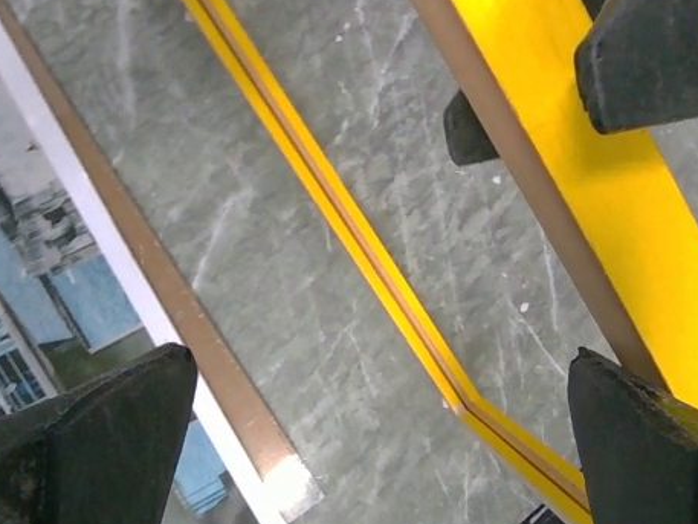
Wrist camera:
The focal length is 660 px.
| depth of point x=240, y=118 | 42.1 centimetres. |
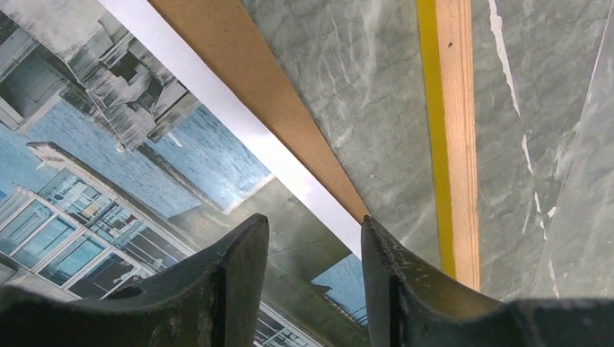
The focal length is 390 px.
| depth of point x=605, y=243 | 25.2 centimetres. |
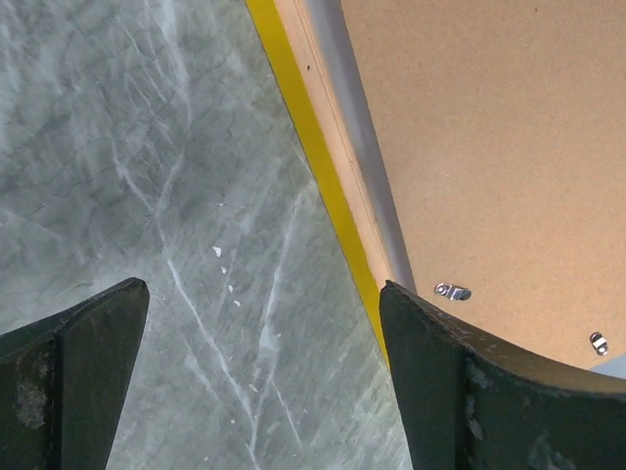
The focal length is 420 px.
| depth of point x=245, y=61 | 19.3 centimetres. |
